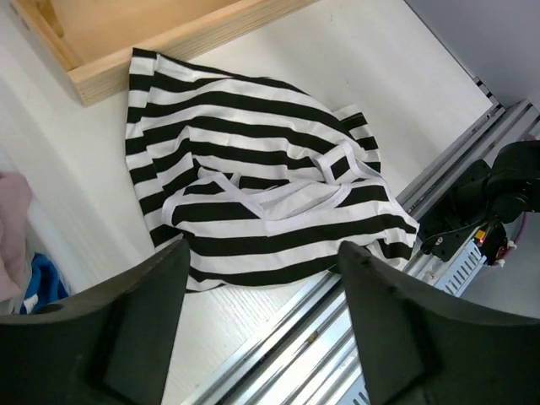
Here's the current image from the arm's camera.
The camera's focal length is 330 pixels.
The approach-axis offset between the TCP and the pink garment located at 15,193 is 0.088 meters.
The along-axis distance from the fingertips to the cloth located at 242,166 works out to 0.241 meters.
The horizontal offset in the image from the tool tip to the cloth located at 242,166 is 0.038 meters to the left.
